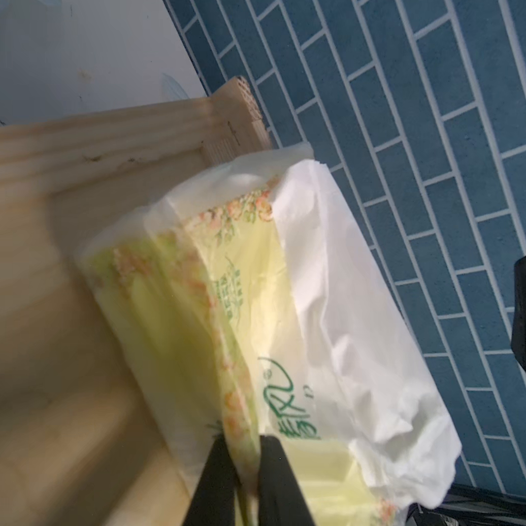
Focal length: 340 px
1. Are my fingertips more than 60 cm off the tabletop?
No.
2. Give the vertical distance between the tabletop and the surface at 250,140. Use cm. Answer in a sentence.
Relative to the tabletop, the height of the surface at 250,140 is 23.0 cm.
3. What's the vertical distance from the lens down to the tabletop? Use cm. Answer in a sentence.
The lens's height over the tabletop is 31.5 cm.
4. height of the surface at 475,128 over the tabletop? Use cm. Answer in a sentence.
Measured up from the tabletop, the surface at 475,128 is at 29.0 cm.
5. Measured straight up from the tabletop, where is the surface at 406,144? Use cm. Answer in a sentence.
Relative to the tabletop, the height of the surface at 406,144 is 21.7 cm.
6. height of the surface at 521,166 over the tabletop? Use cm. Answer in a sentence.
Measured up from the tabletop, the surface at 521,166 is at 32.0 cm.
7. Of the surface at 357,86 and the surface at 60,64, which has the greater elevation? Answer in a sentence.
The one that's higher is the surface at 357,86.
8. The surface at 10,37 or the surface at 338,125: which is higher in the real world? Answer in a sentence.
The one that's higher is the surface at 338,125.
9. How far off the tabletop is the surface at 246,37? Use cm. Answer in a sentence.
Measured up from the tabletop, the surface at 246,37 is at 7.3 cm.
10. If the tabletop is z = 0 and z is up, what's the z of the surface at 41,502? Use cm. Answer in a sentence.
Measured up from the tabletop, the surface at 41,502 is at 21.7 cm.
